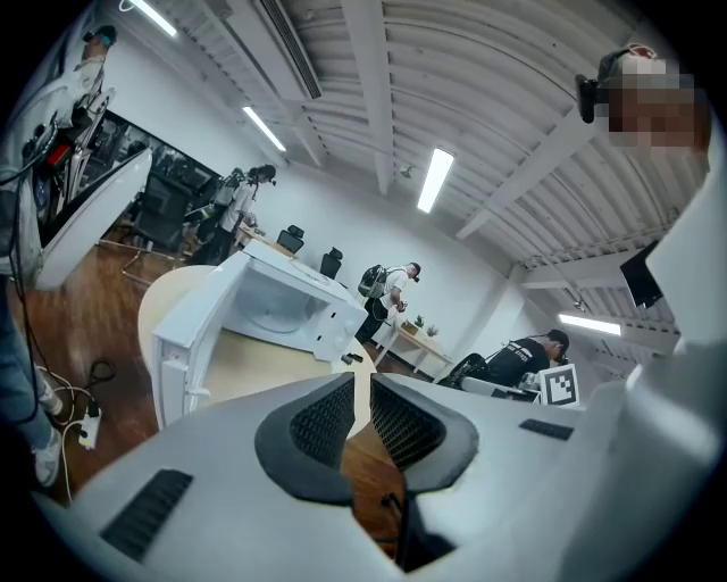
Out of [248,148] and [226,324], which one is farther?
[248,148]

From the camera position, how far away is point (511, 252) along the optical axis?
2.69 m

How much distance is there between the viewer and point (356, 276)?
132.29 inches

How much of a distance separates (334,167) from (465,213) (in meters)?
2.93

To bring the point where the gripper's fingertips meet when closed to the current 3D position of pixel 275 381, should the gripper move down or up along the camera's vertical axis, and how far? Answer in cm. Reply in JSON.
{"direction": "down", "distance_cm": 19.3}

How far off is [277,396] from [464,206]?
335.9 centimetres

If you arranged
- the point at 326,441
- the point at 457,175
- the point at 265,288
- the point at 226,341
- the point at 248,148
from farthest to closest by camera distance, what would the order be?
the point at 248,148 > the point at 457,175 > the point at 265,288 > the point at 226,341 > the point at 326,441

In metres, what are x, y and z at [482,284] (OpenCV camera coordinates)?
(2.272, -0.119, 2.965)

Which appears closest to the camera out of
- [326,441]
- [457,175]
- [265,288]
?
[326,441]

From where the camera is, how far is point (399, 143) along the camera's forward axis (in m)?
2.04

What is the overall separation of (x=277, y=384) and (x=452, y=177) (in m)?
2.98

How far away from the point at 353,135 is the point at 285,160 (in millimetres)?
2221

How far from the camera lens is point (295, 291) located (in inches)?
29.78

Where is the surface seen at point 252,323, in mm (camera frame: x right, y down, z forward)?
(-366, 106, 494)

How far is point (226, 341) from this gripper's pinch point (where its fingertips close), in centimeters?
51.3

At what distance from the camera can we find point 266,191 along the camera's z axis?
11.704 feet

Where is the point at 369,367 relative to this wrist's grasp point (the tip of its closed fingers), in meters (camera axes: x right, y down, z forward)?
(0.013, 0.323, 0.687)

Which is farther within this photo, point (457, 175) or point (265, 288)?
point (457, 175)

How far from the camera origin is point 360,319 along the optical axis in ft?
2.03

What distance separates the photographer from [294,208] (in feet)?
11.51

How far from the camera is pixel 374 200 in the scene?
325.8cm

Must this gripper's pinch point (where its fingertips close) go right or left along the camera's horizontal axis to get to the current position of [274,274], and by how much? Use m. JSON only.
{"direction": "left", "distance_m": 0.261}

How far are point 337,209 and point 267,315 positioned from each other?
3.33 m

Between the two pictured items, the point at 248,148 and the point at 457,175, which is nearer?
the point at 457,175

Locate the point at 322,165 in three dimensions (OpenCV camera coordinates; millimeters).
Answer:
(-1000, -2900, 3381)

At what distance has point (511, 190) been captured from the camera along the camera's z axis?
1.40 metres

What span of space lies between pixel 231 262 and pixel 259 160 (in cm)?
498.4
